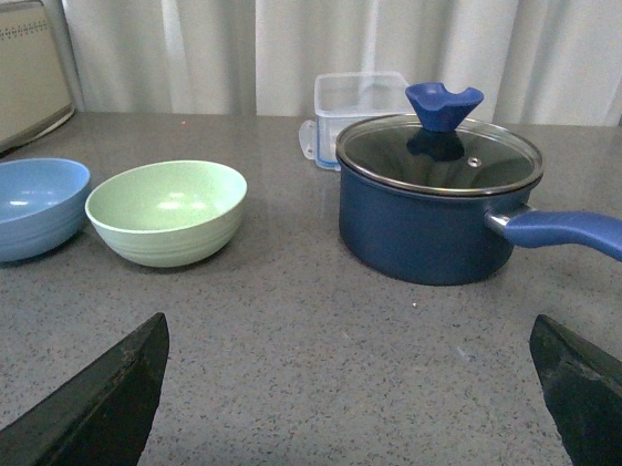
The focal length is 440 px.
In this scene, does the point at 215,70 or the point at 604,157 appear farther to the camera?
the point at 215,70

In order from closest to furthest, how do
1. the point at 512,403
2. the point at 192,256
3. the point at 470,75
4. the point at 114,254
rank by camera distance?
the point at 512,403, the point at 192,256, the point at 114,254, the point at 470,75

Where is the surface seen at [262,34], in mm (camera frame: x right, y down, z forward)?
(-75, -308, 678)

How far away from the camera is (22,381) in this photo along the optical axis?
0.278 meters

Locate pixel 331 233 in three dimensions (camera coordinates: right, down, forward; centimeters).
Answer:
(2.0, 0.0, 43.2)

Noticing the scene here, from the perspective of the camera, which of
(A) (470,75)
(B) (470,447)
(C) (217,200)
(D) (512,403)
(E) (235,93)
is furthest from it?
(E) (235,93)

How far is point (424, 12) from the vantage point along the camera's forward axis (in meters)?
0.656

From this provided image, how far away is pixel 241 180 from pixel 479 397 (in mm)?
256

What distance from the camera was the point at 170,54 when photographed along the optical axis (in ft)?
2.319

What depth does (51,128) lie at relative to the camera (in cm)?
68.3

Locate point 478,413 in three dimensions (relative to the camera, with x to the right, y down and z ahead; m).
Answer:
(0.098, 0.106, 0.260)

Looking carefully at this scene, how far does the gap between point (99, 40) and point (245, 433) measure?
2.264 feet

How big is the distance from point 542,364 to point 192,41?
723mm

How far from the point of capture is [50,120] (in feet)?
2.233

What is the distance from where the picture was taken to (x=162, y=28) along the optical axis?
69.0cm

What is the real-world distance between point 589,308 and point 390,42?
493 mm

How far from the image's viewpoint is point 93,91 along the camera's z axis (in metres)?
0.752

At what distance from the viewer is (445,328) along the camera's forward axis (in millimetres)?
320

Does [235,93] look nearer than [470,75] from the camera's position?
No

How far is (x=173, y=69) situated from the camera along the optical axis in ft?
2.364

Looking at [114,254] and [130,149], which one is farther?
[130,149]

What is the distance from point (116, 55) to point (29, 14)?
129 millimetres
